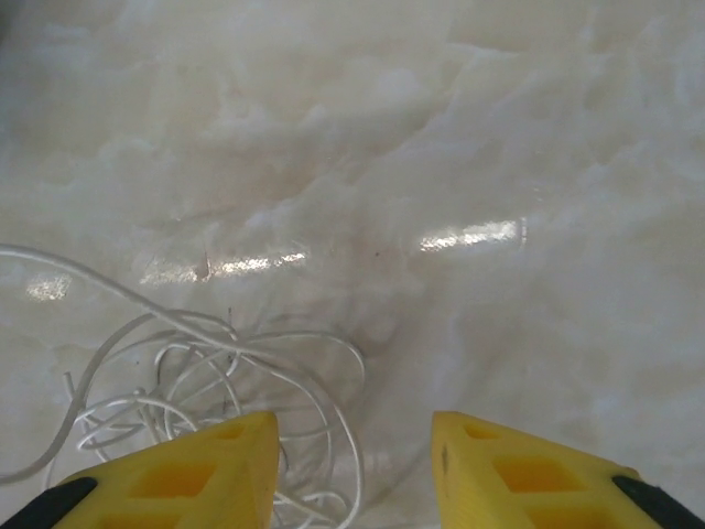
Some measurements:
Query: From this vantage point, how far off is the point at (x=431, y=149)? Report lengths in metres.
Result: ~0.137 m.
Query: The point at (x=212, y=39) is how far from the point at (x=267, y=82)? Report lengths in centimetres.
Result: ~2.2 cm.
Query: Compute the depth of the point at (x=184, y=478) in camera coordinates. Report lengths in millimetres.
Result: ~72 mm.
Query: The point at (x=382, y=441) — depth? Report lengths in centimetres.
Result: ~14.8 cm.
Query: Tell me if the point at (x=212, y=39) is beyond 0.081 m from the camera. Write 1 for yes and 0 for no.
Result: 1
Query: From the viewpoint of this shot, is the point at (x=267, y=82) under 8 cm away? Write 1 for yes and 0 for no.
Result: 0
